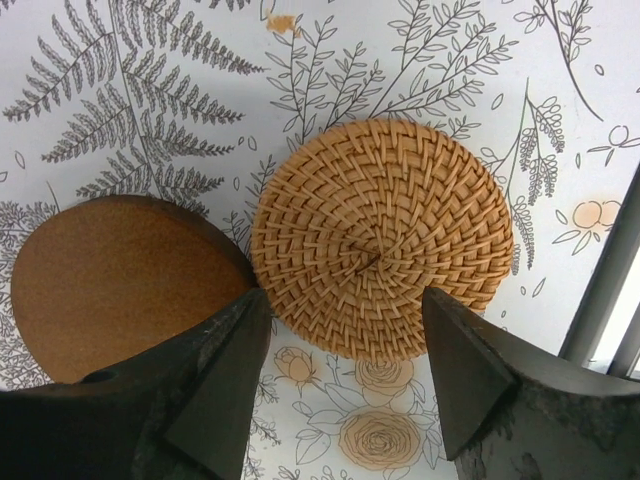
Question: Tell me the distance between point (x=183, y=315) and point (x=100, y=236). Give it in metres.
Answer: 0.045

Question: Report the point-to-point distance between point (x=353, y=135) and point (x=340, y=399). Give it in metres.
Answer: 0.119

Question: depth from camera for point (x=340, y=399)
Give it in metres.
Answer: 0.197

Question: Looking at this photo, what's the depth of point (x=385, y=179)? Give it in metres.
Answer: 0.154

Question: camera to point (x=183, y=315) distance pls
Give it in metres.
Answer: 0.183

Question: How far away from the viewer does point (x=137, y=300) sit? Give it in metres.
Answer: 0.184

Question: What's the depth to point (x=100, y=236)? Give it in metres.
Answer: 0.175

